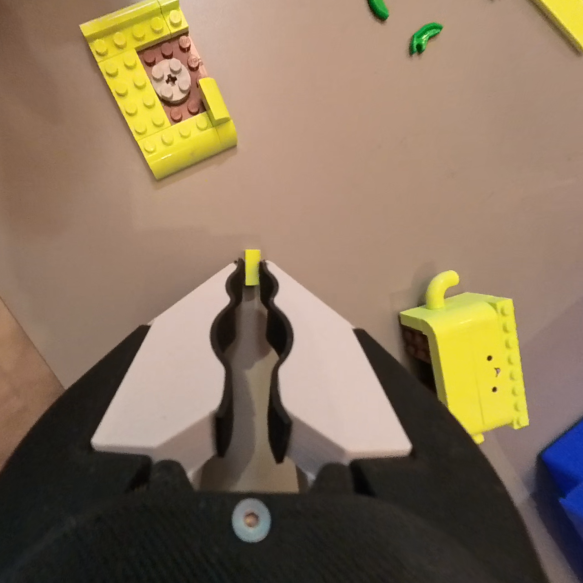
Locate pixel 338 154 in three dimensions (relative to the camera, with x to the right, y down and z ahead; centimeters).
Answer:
(2.0, -6.6, 16.2)

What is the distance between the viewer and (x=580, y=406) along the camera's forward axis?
0.22 metres

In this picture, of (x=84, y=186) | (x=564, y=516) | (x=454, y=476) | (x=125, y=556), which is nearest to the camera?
(x=125, y=556)

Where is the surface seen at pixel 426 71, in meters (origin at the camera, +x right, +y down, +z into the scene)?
(0.063, -0.108, 0.170)

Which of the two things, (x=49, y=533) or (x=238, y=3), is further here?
(x=238, y=3)

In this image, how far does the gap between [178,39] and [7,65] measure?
0.07 metres

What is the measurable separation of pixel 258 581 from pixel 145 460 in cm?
2.9

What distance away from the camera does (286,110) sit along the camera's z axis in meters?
0.15

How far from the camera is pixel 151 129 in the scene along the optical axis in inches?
5.18

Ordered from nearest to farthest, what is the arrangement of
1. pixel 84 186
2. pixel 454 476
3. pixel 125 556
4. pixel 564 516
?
pixel 125 556, pixel 454 476, pixel 84 186, pixel 564 516

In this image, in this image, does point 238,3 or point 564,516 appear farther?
point 564,516

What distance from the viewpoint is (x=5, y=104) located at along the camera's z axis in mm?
119

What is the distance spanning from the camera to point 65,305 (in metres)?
0.13

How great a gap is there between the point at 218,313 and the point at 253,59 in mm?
121

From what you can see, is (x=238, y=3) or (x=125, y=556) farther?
(x=238, y=3)

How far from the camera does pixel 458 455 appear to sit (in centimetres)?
6.7

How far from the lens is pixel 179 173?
14.2 centimetres

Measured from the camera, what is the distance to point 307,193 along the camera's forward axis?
16.0 centimetres

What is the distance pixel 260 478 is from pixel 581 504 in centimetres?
15.9

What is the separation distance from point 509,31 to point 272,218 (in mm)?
154

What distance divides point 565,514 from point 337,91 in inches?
11.26

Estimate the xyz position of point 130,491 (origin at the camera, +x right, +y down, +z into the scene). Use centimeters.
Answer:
(-2.9, 3.5, 5.4)

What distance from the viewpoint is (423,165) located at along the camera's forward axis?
0.18 m
